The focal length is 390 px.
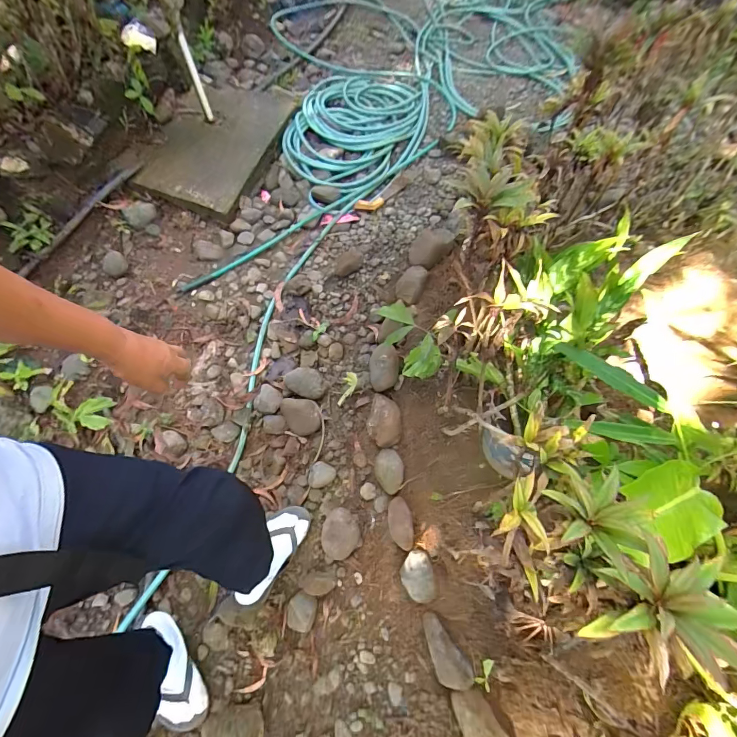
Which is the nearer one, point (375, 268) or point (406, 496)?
point (406, 496)

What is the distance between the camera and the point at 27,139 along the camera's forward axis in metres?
1.186

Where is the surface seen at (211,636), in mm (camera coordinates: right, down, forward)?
(-363, 620, 913)

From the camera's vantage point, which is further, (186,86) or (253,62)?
(253,62)

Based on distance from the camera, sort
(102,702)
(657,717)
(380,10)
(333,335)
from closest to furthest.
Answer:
(102,702), (657,717), (333,335), (380,10)

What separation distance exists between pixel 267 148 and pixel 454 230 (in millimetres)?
797

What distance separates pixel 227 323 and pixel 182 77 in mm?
949

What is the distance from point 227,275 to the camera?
1.300m

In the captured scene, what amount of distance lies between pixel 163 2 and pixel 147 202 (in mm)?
627

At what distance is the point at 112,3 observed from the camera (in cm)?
135.4

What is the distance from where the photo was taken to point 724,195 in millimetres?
1343

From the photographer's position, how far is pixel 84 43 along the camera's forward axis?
1.267m

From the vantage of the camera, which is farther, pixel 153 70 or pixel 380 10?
pixel 380 10

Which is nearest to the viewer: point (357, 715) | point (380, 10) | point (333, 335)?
point (357, 715)

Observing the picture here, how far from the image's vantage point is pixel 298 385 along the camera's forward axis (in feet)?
3.648

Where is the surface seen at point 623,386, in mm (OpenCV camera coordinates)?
(425, 30, 657)

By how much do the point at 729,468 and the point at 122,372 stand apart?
3.753 feet

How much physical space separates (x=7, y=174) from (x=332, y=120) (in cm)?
111.1

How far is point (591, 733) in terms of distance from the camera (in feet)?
2.640

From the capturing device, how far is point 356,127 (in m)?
1.625

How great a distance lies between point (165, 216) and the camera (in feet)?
4.524

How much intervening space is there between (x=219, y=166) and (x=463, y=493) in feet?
4.718

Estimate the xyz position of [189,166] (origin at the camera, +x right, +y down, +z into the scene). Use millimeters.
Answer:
(-663, -750, 1467)
